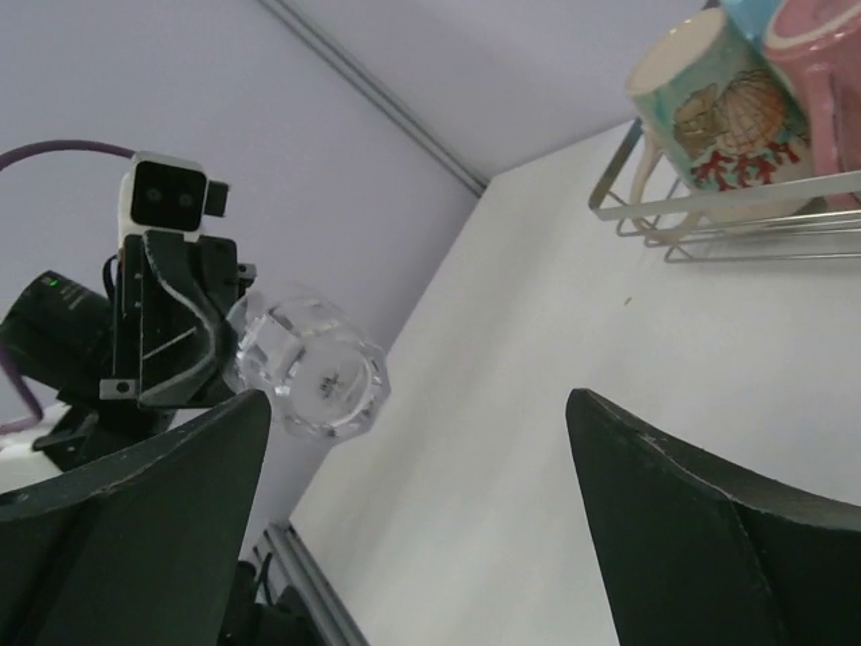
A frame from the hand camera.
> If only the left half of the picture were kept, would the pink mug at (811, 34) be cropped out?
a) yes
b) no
a) yes
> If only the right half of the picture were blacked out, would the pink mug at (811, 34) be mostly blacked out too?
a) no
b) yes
b) yes
